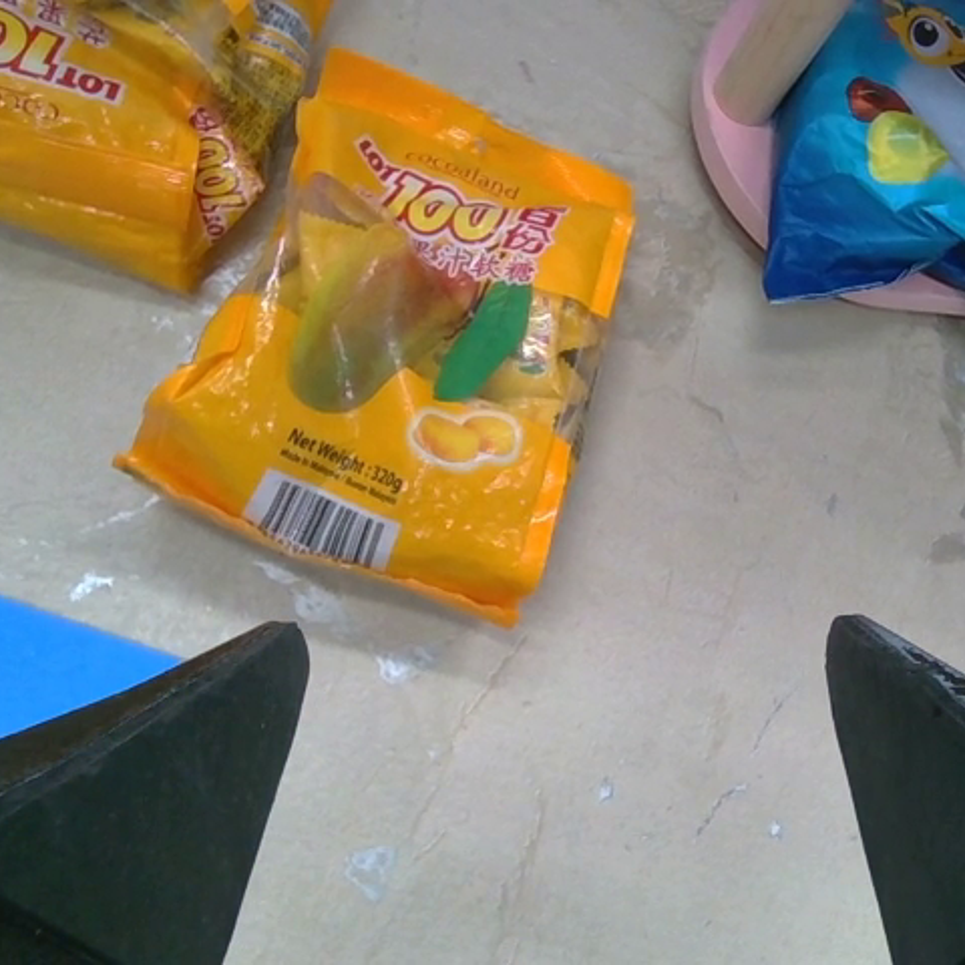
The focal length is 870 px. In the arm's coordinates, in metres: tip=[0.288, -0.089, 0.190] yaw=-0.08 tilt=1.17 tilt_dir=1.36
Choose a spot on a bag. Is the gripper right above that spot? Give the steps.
Bag: at (358, 431)
Where the gripper would land: (439, 708)
Error right in the image ≈ -0.037 m
Error up in the image ≈ 0.077 m
Image right, in the arm's axes = (cos(yaw), sin(yaw)) = (cos(-0.08), sin(-0.08)) = (0.997, -0.080)
Image up, in the arm's axes = (-sin(yaw), cos(yaw)) = (0.080, 0.997)
Move = error right * image right + error up * image up = -0.037 * (0.997, -0.080) + 0.077 * (0.080, 0.997) = (-0.031, 0.080) m
Target = tip + move = (0.288, -0.089) + (-0.031, 0.080) = (0.257, -0.009) m
Length of the move = sqrt((-0.031)^2 + 0.080^2) = 0.086 m
Lined up (within 0.02 m)? 0.086 >= 0.02, so no
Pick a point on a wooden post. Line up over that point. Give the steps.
Wooden post: at (756, 59)
Where the gripper would land: (439, 708)
Error right in the image ≈ 0.105 m
Error up in the image ≈ 0.259 m
Image right, in the arm's axes = (cos(yaw), sin(yaw)) = (cos(-0.08), sin(-0.08)) = (0.997, -0.080)
Image up, in the arm's axes = (-sin(yaw), cos(yaw)) = (0.080, 0.997)
Move = error right * image right + error up * image up = 0.105 * (0.997, -0.080) + 0.259 * (0.080, 0.997) = (0.125, 0.250) m
Target = tip + move = (0.288, -0.089) + (0.125, 0.250) = (0.413, 0.161) m
Length of the move = sqrt(0.125^2 + 0.250^2) = 0.280 m
Lined up to begin with (within 0.02 m)? 0.280 >= 0.02, so no
